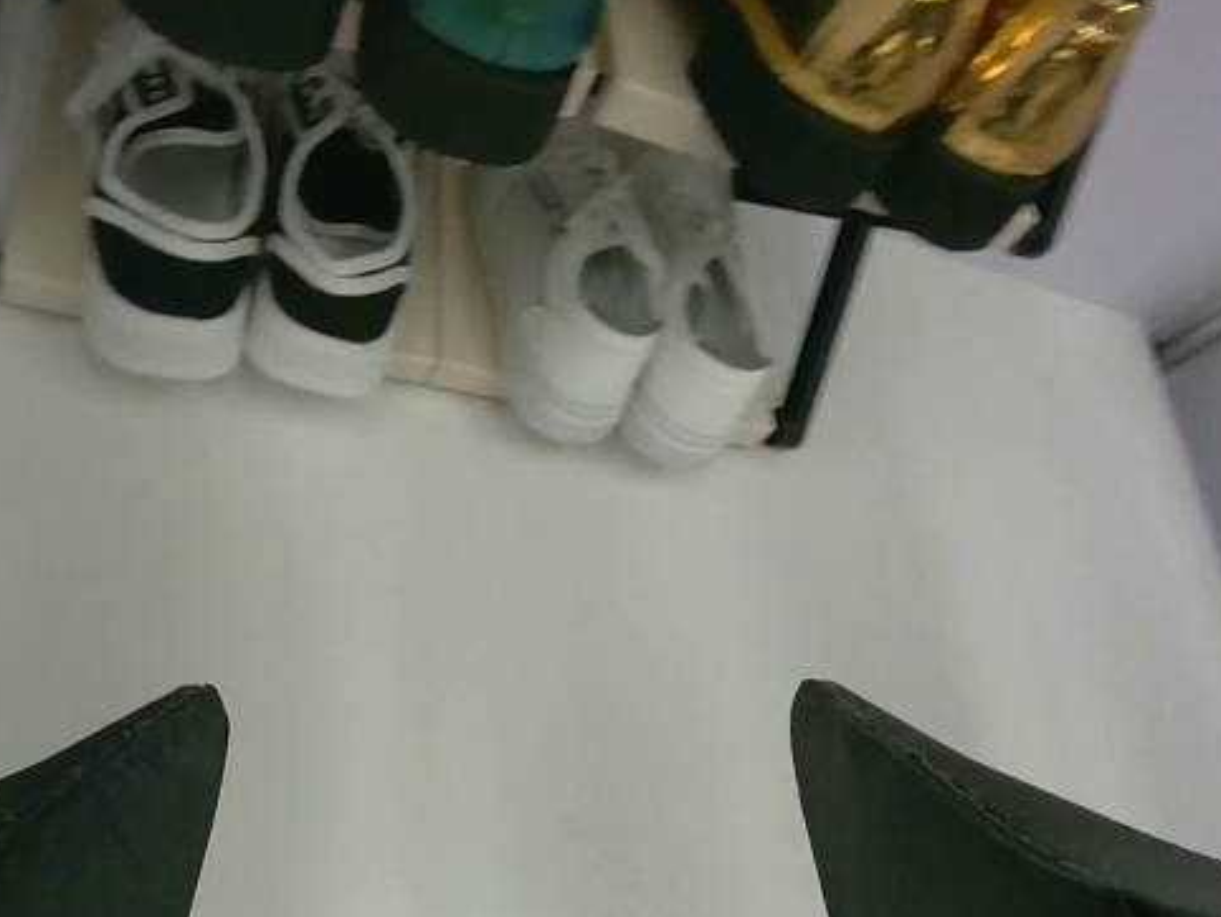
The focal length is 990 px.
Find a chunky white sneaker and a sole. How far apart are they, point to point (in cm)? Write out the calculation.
Chunky white sneaker: pixel (168, 122), depth ≈ 46.3 cm
Sole: pixel (140, 340), depth ≈ 45.9 cm
Gap across the image ≈ 10.5 cm
Depth gap = 46.3 - 45.9 = 0.4 cm
Straight-line distance = √(gap across the image² + depth gap²) = √(10.5² + 0.4²) = 10.5 cm
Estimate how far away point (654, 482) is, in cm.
62.2
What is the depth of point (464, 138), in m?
0.33
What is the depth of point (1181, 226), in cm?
81.5
